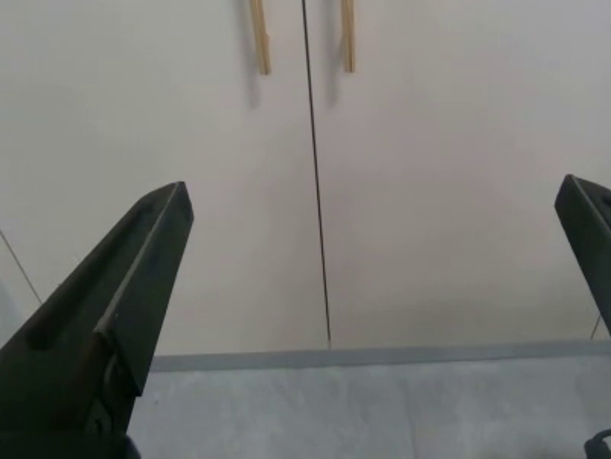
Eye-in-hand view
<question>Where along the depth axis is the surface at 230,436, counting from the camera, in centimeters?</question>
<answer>About 79.2 cm</answer>
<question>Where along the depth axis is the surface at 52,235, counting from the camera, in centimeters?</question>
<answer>About 62.5 cm</answer>
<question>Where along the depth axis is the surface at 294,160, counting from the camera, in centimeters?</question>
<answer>About 55.1 cm</answer>
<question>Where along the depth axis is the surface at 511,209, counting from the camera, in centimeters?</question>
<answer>About 58.9 cm</answer>
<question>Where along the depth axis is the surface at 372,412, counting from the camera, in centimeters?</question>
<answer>About 80.6 cm</answer>
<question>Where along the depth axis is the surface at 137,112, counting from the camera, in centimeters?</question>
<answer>About 51.8 cm</answer>
